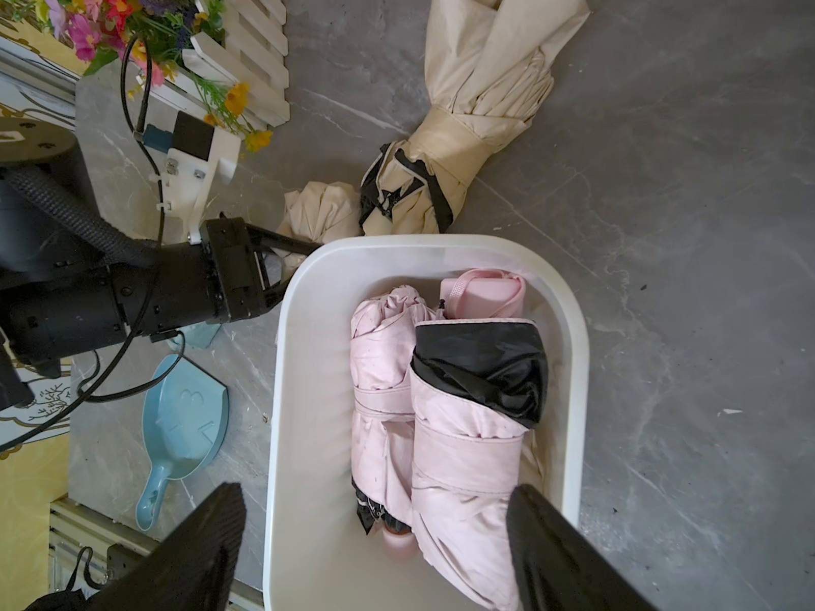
Along the gripper's pointing direction, the white storage box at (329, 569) lies ahead of the fingertips by 7.9 cm.
Along its own axes, the gripper should go toward the white storage box by 2.9 cm to the left and 18.0 cm down.
The tool-frame vertical offset from the gripper line to the beige umbrella at (495, 43) comes out to 12.9 cm up.
The gripper's remaining advance to be level with the beige umbrella at (495, 43) is 19.7 cm.
